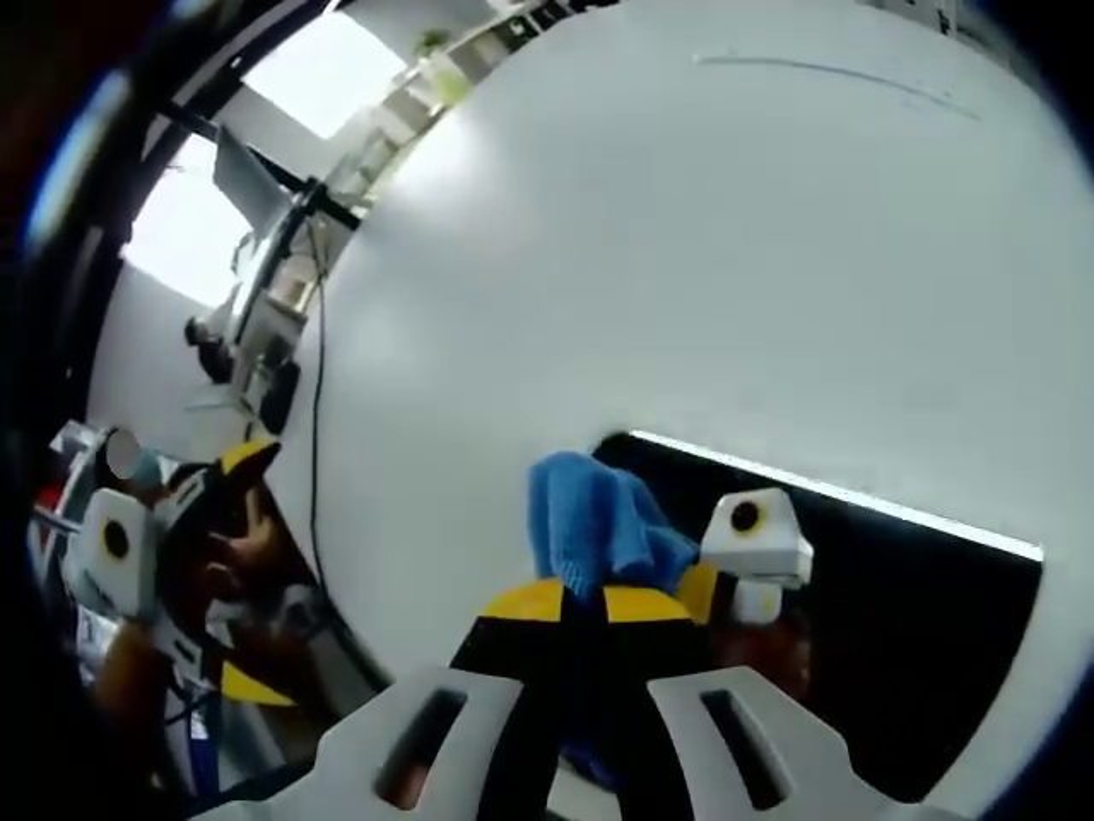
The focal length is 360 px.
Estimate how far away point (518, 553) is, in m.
0.158
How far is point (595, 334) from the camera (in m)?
0.170
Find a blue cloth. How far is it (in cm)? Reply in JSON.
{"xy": [599, 525], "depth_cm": 10.9}
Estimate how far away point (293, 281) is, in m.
2.563
